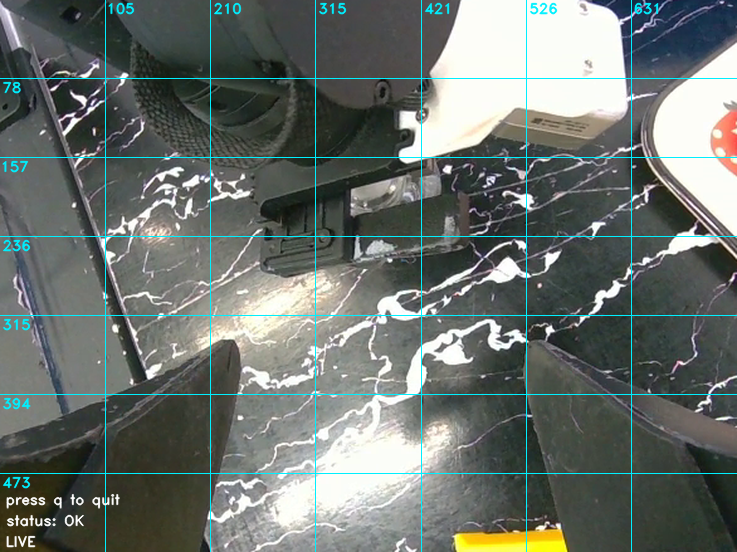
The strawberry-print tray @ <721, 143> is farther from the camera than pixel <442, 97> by 123 millimeters.
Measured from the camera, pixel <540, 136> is 177 millimeters away.
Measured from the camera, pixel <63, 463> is 69 millimeters away.
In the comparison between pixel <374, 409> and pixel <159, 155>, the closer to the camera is pixel <374, 409>.
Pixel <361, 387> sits 316 millimeters from the camera.
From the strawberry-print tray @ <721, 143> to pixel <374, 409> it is 268 millimeters.
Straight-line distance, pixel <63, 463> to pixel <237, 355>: 82 millimeters.
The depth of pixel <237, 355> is 151 millimeters.
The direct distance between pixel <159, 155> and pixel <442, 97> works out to 300 millimeters.
